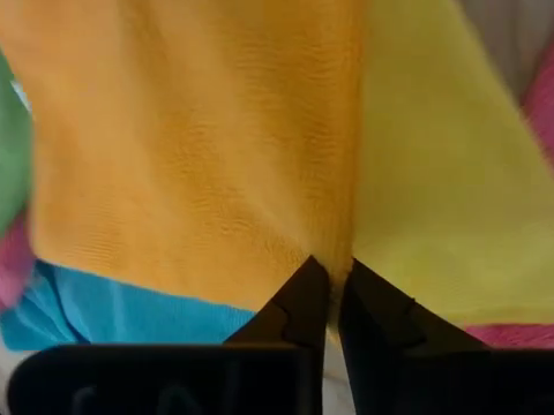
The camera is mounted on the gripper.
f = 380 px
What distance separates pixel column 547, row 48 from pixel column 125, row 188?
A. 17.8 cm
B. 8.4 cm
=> A.
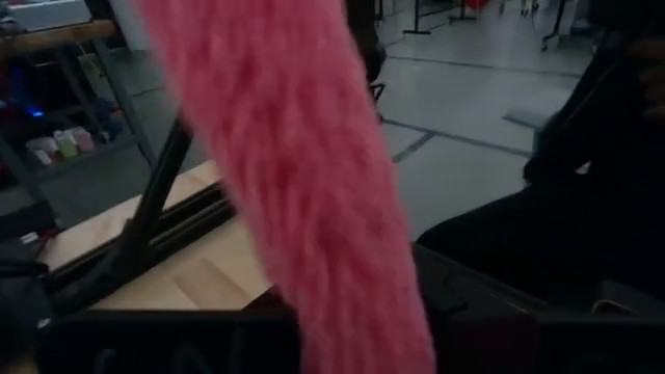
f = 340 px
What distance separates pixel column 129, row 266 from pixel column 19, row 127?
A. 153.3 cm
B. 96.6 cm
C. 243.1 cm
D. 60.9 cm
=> C.
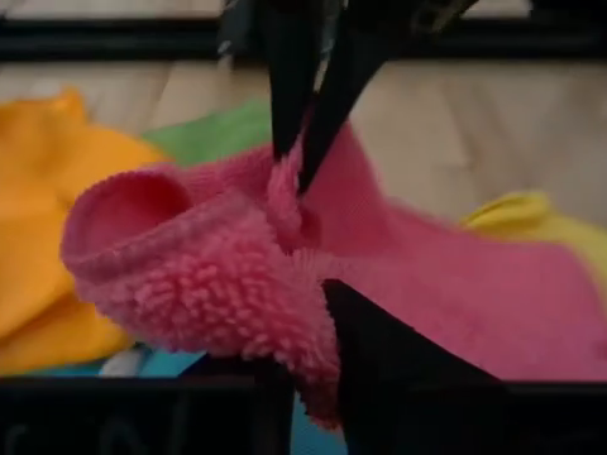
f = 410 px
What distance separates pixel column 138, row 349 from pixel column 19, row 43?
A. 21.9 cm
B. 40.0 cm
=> B.
